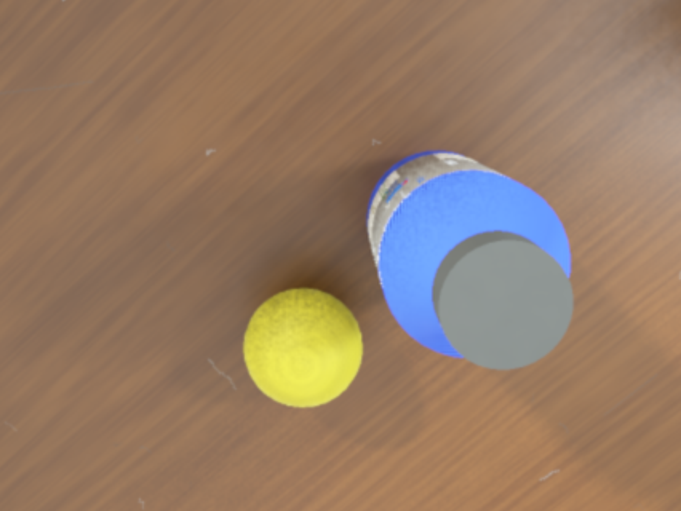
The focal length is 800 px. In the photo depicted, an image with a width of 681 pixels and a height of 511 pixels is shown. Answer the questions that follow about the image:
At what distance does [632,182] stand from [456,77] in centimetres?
7.7

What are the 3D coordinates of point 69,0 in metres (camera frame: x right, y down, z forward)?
(-0.096, -0.090, 0.283)

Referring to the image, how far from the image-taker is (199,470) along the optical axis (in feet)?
1.051

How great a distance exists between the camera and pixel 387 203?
0.244 metres

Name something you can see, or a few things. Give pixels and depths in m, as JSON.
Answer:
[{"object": "bottle", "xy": [470, 261], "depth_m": 0.177}, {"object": "ball", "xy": [302, 347], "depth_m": 0.267}]

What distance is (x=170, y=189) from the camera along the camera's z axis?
0.297 meters

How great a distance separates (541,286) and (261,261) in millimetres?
146

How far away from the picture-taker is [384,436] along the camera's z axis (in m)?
0.319

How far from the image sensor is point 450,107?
0.293m

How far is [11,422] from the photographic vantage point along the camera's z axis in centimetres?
31.5

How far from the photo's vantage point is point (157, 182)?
29.7 centimetres

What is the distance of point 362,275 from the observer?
30.5 centimetres

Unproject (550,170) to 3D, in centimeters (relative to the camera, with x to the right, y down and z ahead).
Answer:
(7.8, -3.2, 29.8)

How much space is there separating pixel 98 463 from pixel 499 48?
224mm
